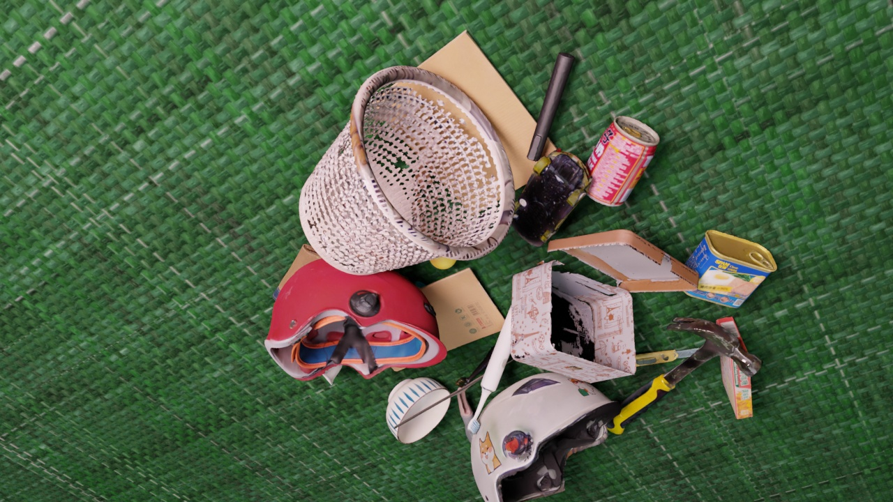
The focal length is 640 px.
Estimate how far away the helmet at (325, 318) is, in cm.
87.6
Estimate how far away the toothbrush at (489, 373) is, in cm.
100.0
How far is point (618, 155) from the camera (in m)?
0.75
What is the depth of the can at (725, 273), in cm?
89.5
